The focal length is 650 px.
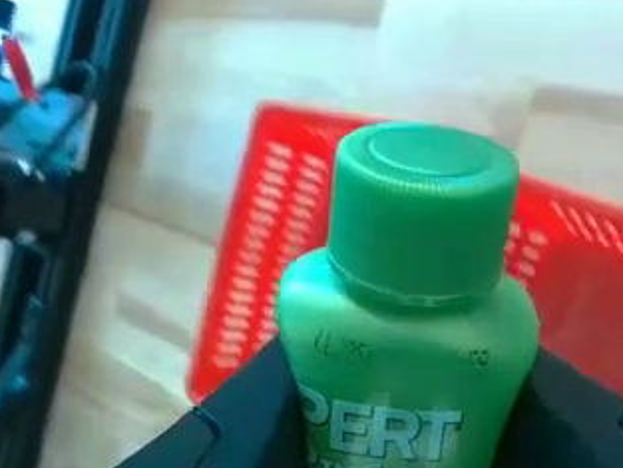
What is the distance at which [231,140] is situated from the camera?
41.4cm

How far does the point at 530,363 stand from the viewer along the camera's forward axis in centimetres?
8.3

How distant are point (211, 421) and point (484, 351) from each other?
3.3 cm

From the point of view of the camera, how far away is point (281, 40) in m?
0.40

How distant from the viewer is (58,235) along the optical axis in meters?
0.48

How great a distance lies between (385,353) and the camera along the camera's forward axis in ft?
0.25

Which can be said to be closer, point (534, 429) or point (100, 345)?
point (534, 429)

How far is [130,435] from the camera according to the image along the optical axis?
438 millimetres

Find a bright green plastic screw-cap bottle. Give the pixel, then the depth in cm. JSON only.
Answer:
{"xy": [395, 345], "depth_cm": 7.7}

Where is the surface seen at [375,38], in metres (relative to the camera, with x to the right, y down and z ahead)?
(0.035, -0.106, 0.356)

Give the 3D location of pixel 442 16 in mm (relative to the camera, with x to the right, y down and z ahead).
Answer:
(68, -111, 332)

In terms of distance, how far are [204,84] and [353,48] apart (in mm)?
119

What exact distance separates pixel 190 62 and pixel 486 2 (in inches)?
8.34

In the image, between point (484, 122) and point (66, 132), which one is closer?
point (484, 122)

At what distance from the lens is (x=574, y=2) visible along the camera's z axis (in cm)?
29.1

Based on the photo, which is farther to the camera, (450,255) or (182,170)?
(182,170)

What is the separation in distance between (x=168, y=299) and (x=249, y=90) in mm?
145

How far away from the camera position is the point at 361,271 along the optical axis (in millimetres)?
79
